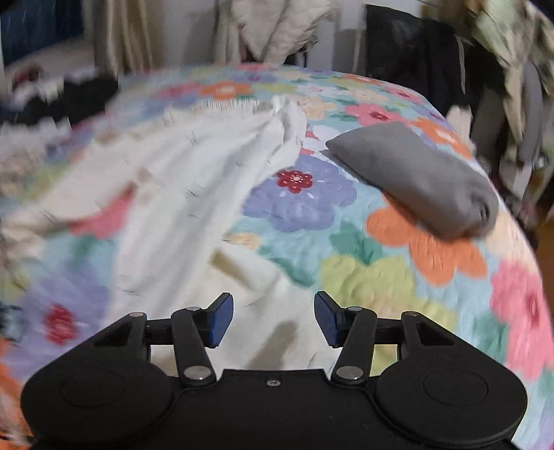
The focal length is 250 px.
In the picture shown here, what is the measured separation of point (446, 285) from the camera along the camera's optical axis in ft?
0.695

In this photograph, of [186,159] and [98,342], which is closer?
[98,342]

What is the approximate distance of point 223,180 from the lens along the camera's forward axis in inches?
12.54

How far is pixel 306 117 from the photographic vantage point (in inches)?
18.95

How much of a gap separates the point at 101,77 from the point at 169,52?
3.855 ft

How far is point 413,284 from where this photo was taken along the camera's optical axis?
0.216m

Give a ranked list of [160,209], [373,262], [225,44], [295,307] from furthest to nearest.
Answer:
[225,44]
[160,209]
[373,262]
[295,307]

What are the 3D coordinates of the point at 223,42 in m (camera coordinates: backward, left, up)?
(-1.050, 0.257, 1.051)

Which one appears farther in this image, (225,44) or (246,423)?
(225,44)

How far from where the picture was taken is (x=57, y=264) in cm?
23.2

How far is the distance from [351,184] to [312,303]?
183 mm

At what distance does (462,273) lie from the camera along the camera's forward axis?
221mm

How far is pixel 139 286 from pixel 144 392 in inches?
7.71

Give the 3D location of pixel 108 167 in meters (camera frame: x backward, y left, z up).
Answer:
(-0.333, 0.256, 0.116)

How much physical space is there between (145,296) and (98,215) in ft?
0.536

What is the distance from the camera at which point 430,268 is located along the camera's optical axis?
0.749ft

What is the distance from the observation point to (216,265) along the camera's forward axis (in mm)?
234

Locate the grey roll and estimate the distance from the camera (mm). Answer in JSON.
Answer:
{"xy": [416, 177], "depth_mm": 278}
